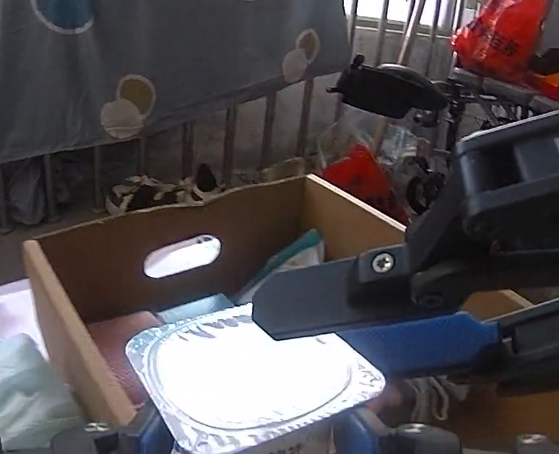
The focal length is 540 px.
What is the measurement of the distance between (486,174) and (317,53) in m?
1.740

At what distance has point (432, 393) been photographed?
0.369 m

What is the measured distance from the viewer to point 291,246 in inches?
20.63

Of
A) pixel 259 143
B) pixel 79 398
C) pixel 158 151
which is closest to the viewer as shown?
pixel 79 398

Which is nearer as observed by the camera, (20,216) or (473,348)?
(473,348)

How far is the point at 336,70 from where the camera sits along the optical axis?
71.35 inches

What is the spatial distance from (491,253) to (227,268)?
44.9cm

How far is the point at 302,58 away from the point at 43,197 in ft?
3.004

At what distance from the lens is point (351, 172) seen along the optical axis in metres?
1.585

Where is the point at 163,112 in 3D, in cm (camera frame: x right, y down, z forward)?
(-33.2, -33.5, 151.9)

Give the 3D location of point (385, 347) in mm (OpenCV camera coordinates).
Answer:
(31, 35, 152)

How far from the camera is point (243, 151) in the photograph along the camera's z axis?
1808mm

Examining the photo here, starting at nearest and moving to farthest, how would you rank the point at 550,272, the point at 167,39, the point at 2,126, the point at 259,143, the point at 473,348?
the point at 550,272 → the point at 473,348 → the point at 2,126 → the point at 167,39 → the point at 259,143

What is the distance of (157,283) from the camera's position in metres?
0.488

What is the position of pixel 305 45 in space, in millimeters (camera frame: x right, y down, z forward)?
(89, -594, 1687)

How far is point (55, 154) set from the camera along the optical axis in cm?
145.2

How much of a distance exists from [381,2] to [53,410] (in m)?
1.887

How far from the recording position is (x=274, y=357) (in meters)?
0.144

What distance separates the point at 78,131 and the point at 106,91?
134 millimetres

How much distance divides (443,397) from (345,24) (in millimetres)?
1596

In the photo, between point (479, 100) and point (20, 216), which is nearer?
point (20, 216)

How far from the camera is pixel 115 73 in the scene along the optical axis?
4.537 feet

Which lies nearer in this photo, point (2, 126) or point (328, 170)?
point (2, 126)
